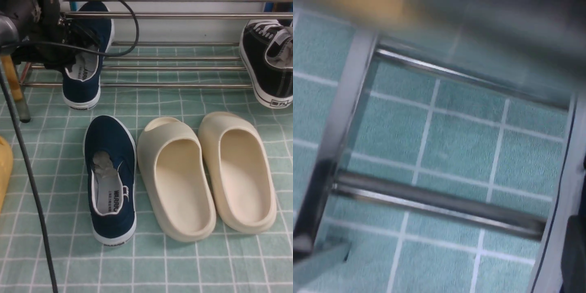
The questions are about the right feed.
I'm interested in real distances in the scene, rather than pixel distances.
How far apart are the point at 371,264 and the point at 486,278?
69 mm

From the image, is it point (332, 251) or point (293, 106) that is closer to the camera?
point (332, 251)

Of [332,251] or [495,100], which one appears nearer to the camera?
[332,251]

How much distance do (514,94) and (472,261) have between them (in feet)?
0.364

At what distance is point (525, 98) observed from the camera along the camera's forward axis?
24.4 cm

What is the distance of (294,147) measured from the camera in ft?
0.734

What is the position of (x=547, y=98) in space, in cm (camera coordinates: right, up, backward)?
(7.2, 3.2, -24.4)

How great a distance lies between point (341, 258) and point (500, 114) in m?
0.131

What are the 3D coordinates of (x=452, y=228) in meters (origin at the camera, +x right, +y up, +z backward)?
(0.008, -0.050, -0.224)

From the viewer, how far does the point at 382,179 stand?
0.219 metres

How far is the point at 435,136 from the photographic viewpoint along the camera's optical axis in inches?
9.21

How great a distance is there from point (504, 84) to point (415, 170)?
3.24 inches

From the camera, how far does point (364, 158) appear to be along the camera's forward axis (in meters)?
0.227

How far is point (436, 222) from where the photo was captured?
0.224 meters

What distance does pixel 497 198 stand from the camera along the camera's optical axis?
0.230m

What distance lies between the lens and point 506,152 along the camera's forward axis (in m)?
0.237

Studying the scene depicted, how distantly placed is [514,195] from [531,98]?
66 mm

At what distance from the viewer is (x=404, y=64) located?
0.772 feet

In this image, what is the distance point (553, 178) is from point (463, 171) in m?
0.059

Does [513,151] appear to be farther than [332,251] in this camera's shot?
Yes

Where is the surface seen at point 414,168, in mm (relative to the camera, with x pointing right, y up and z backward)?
(-16, -14, -229)
